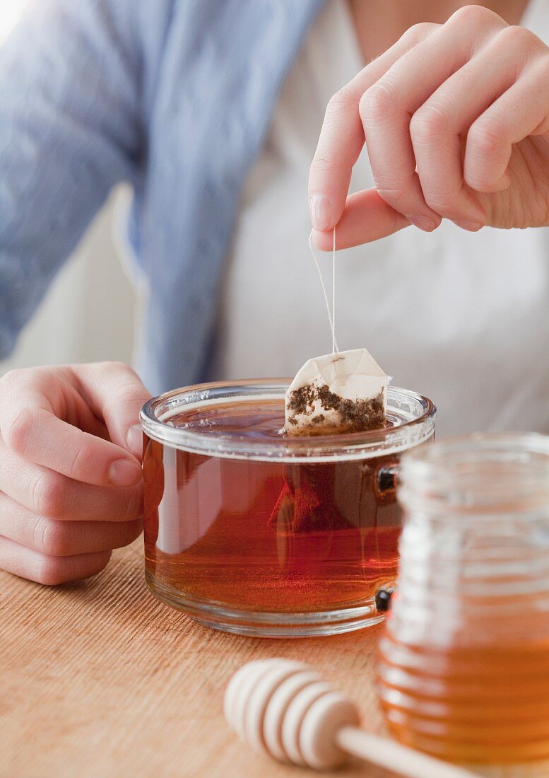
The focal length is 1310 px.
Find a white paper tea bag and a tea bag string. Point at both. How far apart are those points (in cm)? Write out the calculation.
White paper tea bag: pixel (337, 395), depth: about 54.0 cm
Tea bag string: pixel (324, 293), depth: about 58.2 cm
Gap across the image: about 4.6 cm
Depth gap = 58.2 - 54.0 = 4.2 cm
Straight-line distance = sqrt(gap across the image^2 + depth gap^2) = sqrt(4.6^2 + 4.2^2) = 6.2 cm
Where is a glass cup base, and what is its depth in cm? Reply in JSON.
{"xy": [267, 619], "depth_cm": 50.9}
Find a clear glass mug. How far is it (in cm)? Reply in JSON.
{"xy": [271, 513], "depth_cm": 50.2}
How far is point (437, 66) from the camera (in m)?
0.563
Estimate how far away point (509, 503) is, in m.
0.414
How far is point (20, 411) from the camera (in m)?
0.577
